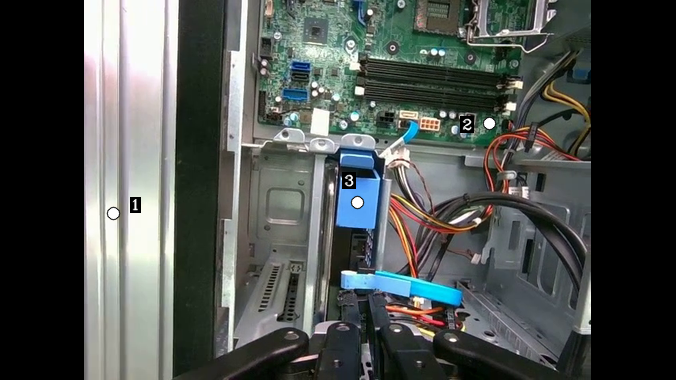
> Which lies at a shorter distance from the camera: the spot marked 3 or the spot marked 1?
the spot marked 3
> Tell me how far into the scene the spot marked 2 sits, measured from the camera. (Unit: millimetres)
~306 mm
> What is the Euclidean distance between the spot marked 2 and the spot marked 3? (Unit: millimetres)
~212 mm
